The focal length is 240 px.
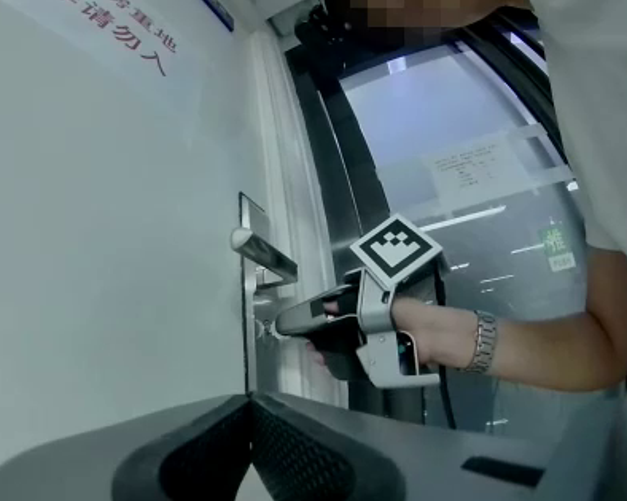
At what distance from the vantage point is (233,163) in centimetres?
34.3

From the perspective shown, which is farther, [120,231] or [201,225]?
[201,225]

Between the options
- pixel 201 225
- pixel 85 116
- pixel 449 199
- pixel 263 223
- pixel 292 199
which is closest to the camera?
pixel 85 116

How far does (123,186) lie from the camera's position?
15.7 centimetres

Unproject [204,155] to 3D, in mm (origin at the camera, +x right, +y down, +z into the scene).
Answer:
(-132, -126, 278)

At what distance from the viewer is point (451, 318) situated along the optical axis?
0.211 m

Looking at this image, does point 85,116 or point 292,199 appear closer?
point 85,116

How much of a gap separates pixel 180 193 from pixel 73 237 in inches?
4.92

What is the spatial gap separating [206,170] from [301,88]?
0.993 meters

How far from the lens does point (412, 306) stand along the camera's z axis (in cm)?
21.6

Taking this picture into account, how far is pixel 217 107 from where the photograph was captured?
1.122 ft

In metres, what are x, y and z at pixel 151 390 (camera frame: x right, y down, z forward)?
(-0.116, 0.105, 0.133)

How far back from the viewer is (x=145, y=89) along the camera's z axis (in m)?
0.202

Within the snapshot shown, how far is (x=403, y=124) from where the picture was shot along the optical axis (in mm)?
912

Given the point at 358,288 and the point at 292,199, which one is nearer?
the point at 358,288

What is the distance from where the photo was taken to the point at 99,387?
3.85 inches

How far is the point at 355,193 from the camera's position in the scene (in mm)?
873

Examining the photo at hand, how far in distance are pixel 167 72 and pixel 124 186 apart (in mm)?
206

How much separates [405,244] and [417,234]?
0.016m

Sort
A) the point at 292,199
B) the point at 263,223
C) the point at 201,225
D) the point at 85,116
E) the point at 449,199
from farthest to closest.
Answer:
the point at 449,199 → the point at 292,199 → the point at 263,223 → the point at 201,225 → the point at 85,116

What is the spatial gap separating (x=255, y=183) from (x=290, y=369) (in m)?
0.301

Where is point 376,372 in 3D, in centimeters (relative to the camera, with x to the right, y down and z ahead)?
(5.8, 10.3, 19.7)

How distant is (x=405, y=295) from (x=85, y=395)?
0.264m
